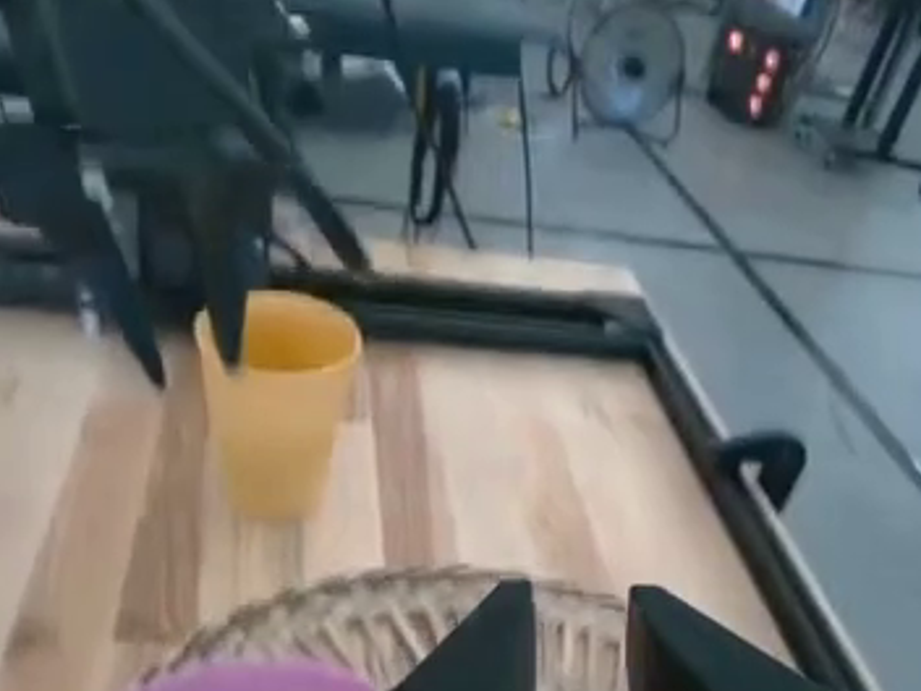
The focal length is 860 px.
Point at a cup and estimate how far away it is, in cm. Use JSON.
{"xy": [276, 401], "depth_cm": 41.7}
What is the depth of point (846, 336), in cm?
293.1
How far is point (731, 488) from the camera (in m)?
0.568
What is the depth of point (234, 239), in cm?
30.1
